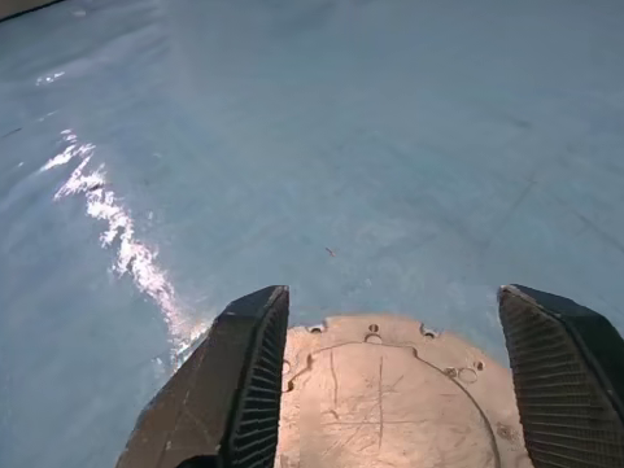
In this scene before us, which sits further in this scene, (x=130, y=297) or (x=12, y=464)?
(x=130, y=297)

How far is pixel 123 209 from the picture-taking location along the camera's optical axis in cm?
30.6

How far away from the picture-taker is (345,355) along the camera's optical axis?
139 millimetres

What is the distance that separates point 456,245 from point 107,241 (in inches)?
7.27

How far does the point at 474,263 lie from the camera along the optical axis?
0.223m

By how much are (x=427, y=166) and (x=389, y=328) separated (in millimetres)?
156

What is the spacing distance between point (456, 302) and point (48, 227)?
0.236m

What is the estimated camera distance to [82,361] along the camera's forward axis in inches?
8.75

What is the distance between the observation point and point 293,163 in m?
0.312

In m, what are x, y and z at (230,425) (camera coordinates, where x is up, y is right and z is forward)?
(-0.024, -0.010, 0.064)

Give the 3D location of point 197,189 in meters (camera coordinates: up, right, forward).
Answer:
(0.026, -0.068, 0.309)

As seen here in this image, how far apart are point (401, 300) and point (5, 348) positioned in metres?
0.180

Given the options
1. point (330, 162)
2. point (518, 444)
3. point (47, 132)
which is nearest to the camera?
point (518, 444)

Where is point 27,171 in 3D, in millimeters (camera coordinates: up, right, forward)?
(43, -195, 359)

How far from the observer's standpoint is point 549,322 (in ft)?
0.261

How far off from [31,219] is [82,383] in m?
0.144

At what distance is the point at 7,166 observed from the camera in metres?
0.371

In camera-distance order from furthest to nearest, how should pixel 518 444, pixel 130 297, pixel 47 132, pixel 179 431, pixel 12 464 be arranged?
pixel 47 132 → pixel 130 297 → pixel 12 464 → pixel 518 444 → pixel 179 431

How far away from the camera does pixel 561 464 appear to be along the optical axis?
7.4cm

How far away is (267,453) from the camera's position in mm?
78

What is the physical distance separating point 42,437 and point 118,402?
0.030m

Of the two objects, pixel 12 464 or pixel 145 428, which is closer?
pixel 145 428

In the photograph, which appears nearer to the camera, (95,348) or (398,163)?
(95,348)
